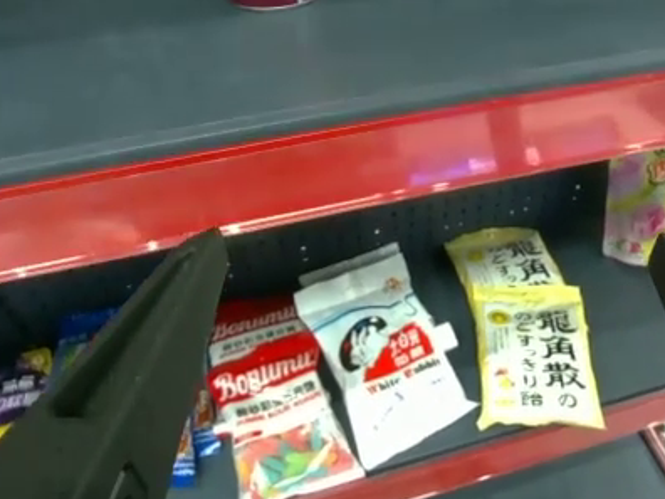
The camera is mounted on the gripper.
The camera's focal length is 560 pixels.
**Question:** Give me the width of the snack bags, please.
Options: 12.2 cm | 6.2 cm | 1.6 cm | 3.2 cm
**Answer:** 12.2 cm

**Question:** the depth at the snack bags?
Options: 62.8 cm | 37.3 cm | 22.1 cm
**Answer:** 62.8 cm

